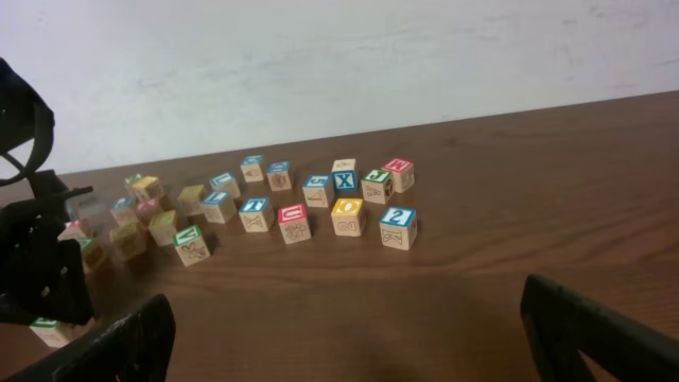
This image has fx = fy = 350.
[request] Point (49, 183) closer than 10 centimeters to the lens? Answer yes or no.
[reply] no
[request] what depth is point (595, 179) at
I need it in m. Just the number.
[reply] 0.388
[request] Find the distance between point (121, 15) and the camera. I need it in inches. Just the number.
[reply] 21.5
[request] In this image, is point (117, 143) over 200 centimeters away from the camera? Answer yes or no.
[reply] no
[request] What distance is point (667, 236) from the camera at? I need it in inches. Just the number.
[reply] 11.9
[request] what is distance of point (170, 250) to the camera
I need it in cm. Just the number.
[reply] 41.8
